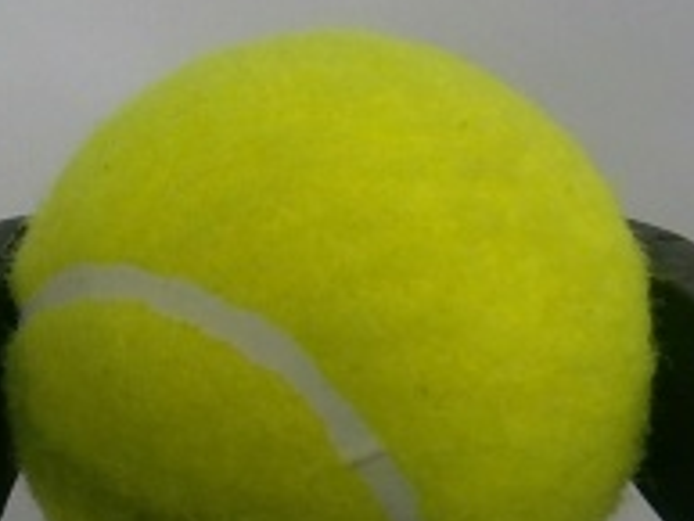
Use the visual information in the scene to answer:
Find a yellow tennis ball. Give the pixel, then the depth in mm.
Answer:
[329, 346], 66 mm

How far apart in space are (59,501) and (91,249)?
2.6 cm

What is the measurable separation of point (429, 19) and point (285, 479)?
0.144 meters

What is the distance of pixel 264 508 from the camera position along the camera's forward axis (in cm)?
6.7

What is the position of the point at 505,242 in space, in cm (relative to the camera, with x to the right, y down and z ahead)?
(1.4, -0.2, 7.2)

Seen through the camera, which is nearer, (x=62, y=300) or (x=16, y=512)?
(x=62, y=300)

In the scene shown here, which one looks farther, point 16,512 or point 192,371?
point 16,512

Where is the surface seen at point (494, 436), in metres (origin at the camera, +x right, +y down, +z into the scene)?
(0.012, 0.015, 0.068)

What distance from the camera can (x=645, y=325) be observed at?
0.279 feet

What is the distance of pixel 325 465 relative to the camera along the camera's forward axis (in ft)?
0.217

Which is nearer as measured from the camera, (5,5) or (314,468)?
(314,468)

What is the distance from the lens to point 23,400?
0.250 ft

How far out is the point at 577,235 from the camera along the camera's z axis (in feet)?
0.256

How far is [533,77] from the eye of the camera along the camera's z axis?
0.187 meters

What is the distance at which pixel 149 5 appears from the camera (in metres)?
0.182

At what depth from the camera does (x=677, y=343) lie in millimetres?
89

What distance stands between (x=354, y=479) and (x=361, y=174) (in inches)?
1.04

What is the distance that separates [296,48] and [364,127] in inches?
0.59
